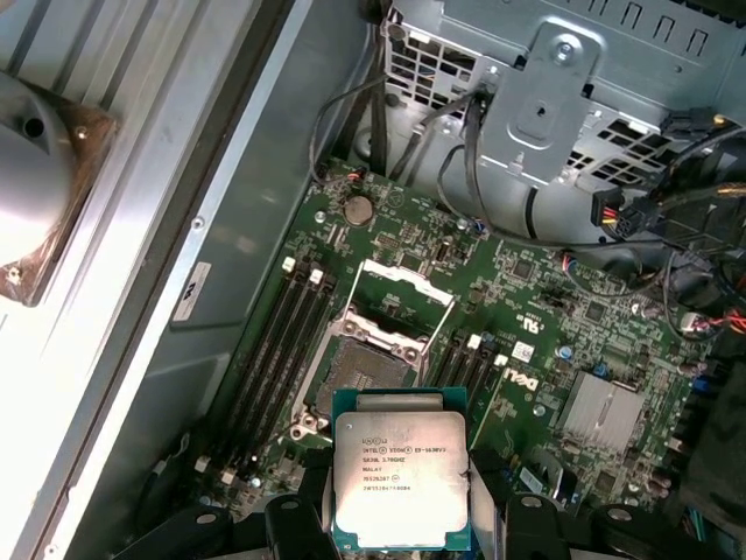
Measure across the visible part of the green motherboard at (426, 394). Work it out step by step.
Physical size ≈ 30.8 cm
Edge pixels: (249, 321), (660, 492)
Size in pixels = sqrt((660 - 249)^2 + (492 - 321)^2) = 445 px
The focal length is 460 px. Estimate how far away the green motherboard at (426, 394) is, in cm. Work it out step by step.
Depth = focal length * physical size / size in pixels = 460 * 30.8 / 445 = 31.8 cm
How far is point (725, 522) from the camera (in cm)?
25.2
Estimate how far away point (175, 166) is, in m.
0.348
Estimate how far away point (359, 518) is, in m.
0.141
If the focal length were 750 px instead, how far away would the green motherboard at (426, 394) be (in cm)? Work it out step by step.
Depth = focal length * physical size / size in pixels = 750 * 30.8 / 445 = 51.9 cm
